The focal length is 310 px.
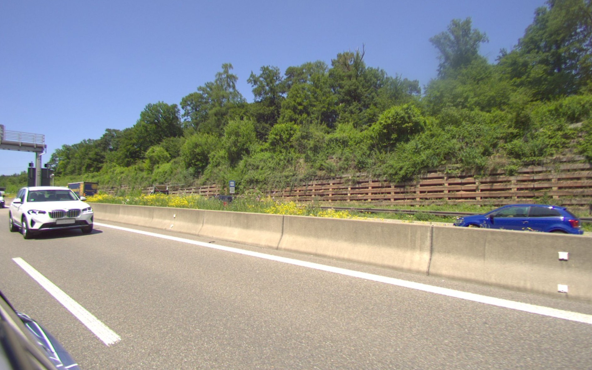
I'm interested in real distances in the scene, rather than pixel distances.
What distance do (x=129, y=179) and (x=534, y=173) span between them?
7577cm

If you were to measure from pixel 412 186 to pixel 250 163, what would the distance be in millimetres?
23689

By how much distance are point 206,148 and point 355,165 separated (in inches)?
1184

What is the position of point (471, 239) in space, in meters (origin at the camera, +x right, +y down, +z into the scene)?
(2.76, 0.84, 4.92)

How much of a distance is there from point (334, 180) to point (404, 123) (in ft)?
30.4

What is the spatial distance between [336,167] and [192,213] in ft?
85.3

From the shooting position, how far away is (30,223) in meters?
10.7

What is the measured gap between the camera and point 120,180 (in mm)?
75725

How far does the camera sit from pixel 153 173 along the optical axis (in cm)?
6360

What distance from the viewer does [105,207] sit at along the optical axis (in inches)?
616

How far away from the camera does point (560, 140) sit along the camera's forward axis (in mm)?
22632

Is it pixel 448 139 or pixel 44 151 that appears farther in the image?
pixel 44 151

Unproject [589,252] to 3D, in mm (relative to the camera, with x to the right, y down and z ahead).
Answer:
(3785, 842, 4049)

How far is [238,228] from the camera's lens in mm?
8664

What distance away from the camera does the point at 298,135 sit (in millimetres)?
39187

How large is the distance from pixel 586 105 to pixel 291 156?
2750 centimetres

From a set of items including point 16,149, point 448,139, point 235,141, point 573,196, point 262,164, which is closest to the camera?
point 573,196

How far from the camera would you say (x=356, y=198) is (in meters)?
32.3

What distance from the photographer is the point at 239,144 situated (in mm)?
45889

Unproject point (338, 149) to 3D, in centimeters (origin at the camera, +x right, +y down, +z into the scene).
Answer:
(490, -398, 3573)

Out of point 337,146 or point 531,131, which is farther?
point 337,146

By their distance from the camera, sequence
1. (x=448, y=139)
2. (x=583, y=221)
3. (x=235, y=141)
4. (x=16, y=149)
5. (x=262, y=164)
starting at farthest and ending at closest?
(x=235, y=141) → (x=262, y=164) → (x=16, y=149) → (x=448, y=139) → (x=583, y=221)

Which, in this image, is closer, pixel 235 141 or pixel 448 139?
pixel 448 139
